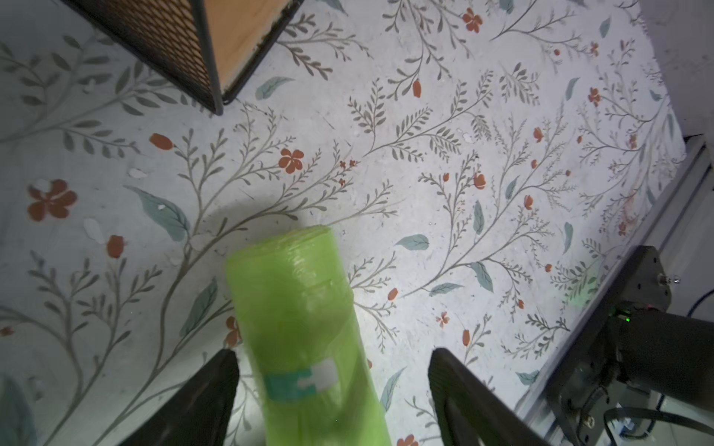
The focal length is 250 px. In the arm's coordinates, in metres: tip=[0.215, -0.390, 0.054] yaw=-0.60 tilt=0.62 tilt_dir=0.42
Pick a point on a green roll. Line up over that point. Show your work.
Green roll: at (294, 309)
Going straight down, the gripper lands at: (338, 360)
Offset right in the image ≈ -0.017 m
Offset up in the image ≈ 0.020 m
Image right, in the arm's axes = (cos(yaw), sin(yaw)) = (cos(-0.60), sin(-0.60)) = (0.825, -0.565)
Image up, in the arm's axes = (-sin(yaw), cos(yaw)) = (0.565, 0.825)
Move = offset right × image right + offset up × image up = -0.017 × (0.825, -0.565) + 0.020 × (0.565, 0.825) = (-0.003, 0.026) m
Target = tip + move = (0.215, -0.390) + (-0.003, 0.026) = (0.212, -0.364) m
Distance to move = √((-0.003)² + 0.026²) = 0.026 m
Lined up to begin with (within 0.02 m)? 0.026 ≥ 0.02, so no
